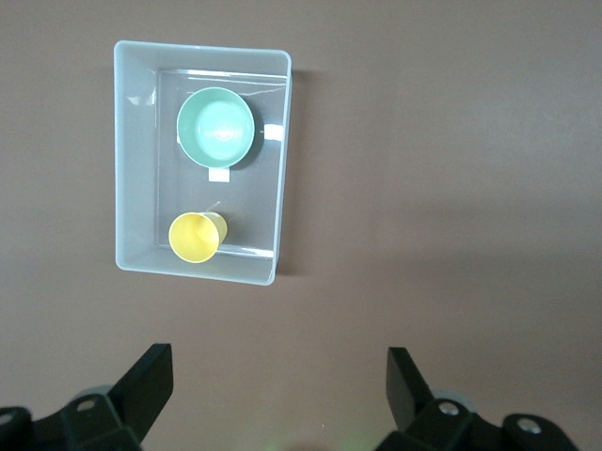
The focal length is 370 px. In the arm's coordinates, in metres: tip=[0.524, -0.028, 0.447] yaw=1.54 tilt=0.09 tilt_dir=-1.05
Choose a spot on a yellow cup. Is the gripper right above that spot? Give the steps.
Yellow cup: pixel (198, 234)
Where the gripper would land: (319, 229)
Error right in the picture ≈ -0.190 m
Error up in the picture ≈ 0.001 m
Picture right, in the arm's axes = (cos(yaw), sin(yaw)) = (cos(1.54), sin(1.54)) = (0.031, 1.000)
Picture up, in the arm's axes = (-sin(yaw), cos(yaw)) = (-1.000, 0.031)
Move = error right * picture right + error up * picture up = -0.190 * (0.031, 1.000) + 0.001 * (-1.000, 0.031) = (-0.007, -0.190) m
Goal = tip + move = (0.524, -0.028) + (-0.007, -0.190) = (0.517, -0.218) m
Distance to move = sqrt((-0.007)^2 + (-0.190)^2) = 0.190 m
Lined up (within 0.02 m)? 0.190 >= 0.02, so no
